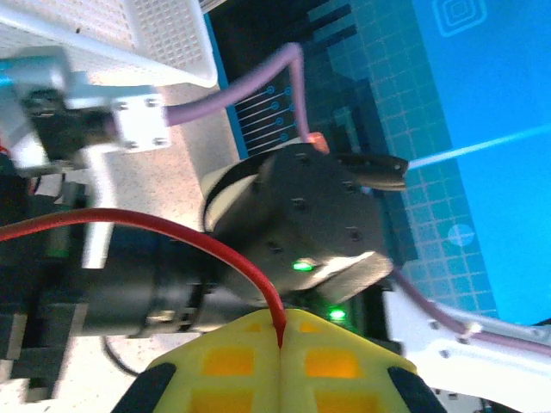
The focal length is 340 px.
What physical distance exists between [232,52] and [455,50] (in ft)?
1.54

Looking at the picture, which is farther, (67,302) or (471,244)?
(471,244)

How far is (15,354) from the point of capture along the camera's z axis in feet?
0.38

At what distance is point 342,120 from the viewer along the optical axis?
69.1cm

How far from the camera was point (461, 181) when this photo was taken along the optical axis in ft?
2.03

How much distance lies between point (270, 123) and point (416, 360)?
622mm

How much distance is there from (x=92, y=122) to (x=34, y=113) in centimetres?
1.7

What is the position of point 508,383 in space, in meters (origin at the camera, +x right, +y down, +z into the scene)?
(0.161, 0.123, 0.230)

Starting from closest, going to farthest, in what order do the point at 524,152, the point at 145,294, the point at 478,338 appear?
the point at 145,294 < the point at 478,338 < the point at 524,152

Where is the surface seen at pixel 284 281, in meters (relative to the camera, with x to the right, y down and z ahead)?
(0.004, 0.032, 0.142)

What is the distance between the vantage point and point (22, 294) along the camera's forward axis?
0.12 metres

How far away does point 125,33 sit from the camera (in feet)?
1.62

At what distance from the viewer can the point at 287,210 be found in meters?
0.12

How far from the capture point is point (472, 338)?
0.760 feet

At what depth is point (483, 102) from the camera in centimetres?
58.8

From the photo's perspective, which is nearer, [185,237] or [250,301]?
[185,237]

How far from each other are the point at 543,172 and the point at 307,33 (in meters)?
0.51
